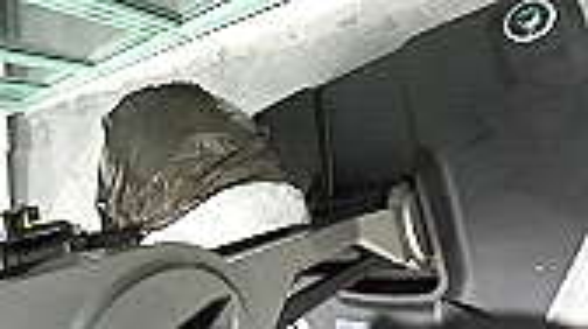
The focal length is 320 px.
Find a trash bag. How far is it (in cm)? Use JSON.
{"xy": [187, 148], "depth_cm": 42.8}
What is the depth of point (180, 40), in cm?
135.5
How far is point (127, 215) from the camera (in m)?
0.437
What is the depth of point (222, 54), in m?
1.197
